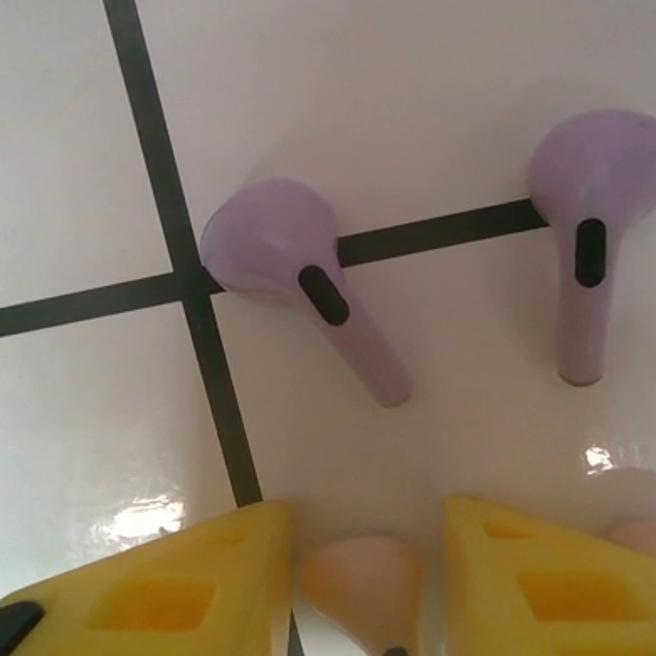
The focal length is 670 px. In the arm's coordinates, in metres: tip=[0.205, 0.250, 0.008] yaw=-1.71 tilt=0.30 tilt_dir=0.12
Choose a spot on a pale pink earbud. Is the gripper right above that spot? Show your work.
Pale pink earbud: at (369, 581)
Going straight down, the gripper lands at: (365, 533)
Offset right in the picture ≈ 0.001 m
Offset up in the picture ≈ -0.006 m
Picture right, in the arm's axes = (cos(yaw), sin(yaw)) = (cos(-1.71), sin(-1.71)) = (-0.139, -0.990)
Picture up, in the arm's axes = (-sin(yaw), cos(yaw)) = (0.990, -0.139)
Move = offset right × picture right + offset up × picture up = 0.001 × (-0.139, -0.990) + (-0.006) × (0.990, -0.139) = (-0.006, 0.000) m
Goal = tip + move = (0.205, 0.250) + (-0.006, 0.000) = (0.199, 0.250) m
Distance to move = √((-0.006)² + 0.000²) = 0.006 m
Lined up (within 0.02 m)? 0.006 < 0.02, so yes
